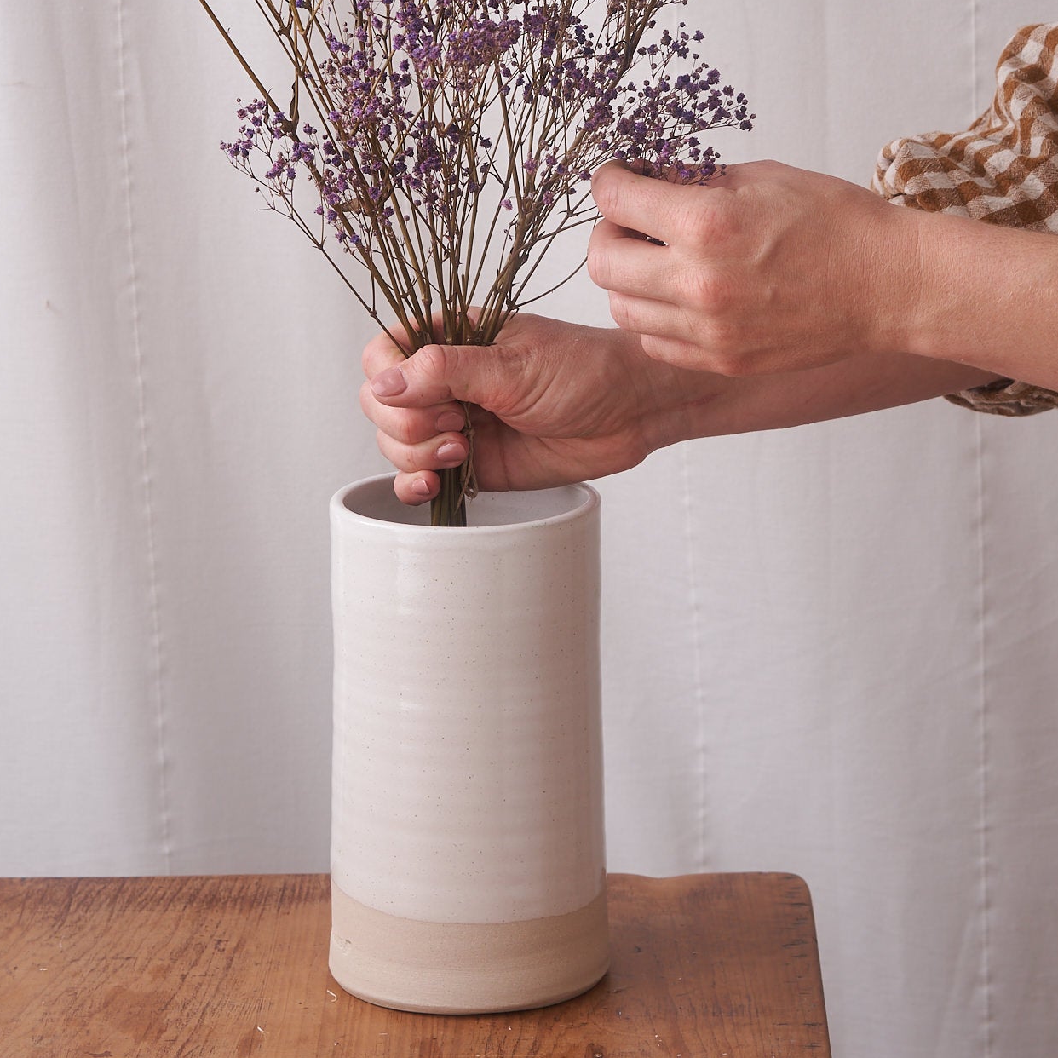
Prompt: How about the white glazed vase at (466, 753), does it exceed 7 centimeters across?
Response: Yes.

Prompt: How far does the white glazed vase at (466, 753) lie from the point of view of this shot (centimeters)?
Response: 97.0 centimeters.

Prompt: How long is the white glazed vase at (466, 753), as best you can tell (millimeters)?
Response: 185 millimeters.

